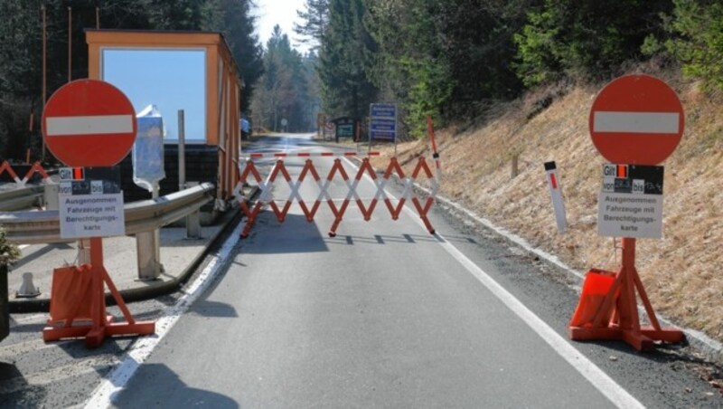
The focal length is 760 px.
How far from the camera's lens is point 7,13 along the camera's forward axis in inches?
1287

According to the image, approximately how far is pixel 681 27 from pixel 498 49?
1513 cm

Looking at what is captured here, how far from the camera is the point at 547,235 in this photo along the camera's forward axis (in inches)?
458

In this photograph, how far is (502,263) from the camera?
10.3 meters

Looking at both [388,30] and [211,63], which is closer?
[211,63]

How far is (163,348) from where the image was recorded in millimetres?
6219

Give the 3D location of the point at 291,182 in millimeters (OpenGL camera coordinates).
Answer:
(-1264, 400, -13766)

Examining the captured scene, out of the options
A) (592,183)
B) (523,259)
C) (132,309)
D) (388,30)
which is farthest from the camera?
(388,30)

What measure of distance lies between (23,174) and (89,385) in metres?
19.6

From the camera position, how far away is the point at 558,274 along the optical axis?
31.2ft

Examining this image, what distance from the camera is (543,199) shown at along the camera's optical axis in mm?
13953

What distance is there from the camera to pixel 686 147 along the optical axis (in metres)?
11.9

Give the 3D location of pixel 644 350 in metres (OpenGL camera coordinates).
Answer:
(2.29, -1.18, -6.16)

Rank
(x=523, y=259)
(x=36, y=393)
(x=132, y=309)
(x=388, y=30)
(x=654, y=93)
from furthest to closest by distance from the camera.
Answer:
(x=388, y=30) > (x=523, y=259) > (x=132, y=309) > (x=654, y=93) > (x=36, y=393)

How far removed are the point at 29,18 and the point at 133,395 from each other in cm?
3203

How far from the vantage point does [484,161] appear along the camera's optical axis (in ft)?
70.6

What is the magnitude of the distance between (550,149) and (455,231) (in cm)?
468

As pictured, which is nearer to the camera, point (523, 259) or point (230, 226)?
point (523, 259)

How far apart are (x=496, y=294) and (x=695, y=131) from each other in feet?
19.4

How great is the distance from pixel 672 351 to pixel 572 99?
47.9 ft

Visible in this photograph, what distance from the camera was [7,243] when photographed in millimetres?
5930

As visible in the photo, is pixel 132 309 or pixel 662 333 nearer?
pixel 662 333

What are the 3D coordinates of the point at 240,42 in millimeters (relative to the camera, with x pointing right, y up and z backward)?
(-11526, 15497, -72875)
